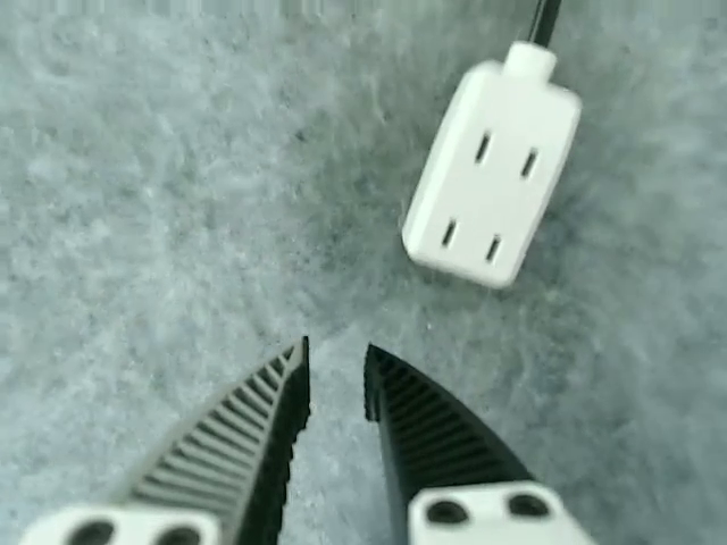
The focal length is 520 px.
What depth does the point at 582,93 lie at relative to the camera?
0.12 m

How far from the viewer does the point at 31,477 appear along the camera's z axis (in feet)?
0.48

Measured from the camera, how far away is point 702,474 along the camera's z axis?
0.15m

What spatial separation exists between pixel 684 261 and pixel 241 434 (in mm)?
117

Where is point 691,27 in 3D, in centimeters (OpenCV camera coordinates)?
(7.9, -5.6, 12.0)

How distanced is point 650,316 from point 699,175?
0.04m

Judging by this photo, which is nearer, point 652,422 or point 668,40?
point 668,40

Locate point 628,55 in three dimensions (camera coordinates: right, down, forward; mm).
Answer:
(65, -50, 121)

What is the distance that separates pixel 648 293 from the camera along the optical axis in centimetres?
13.5

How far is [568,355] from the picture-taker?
5.43 inches

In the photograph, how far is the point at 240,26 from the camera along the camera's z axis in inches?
4.70

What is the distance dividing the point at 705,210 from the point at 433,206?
73 millimetres

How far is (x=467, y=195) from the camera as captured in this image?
0.11m

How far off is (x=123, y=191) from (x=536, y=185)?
9.7cm

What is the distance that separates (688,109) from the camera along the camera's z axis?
4.90 inches

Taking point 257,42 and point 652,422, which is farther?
point 652,422

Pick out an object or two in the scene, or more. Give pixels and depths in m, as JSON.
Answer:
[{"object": "grey carpet", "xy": [172, 170], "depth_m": 0.127}]

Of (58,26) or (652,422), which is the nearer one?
(58,26)
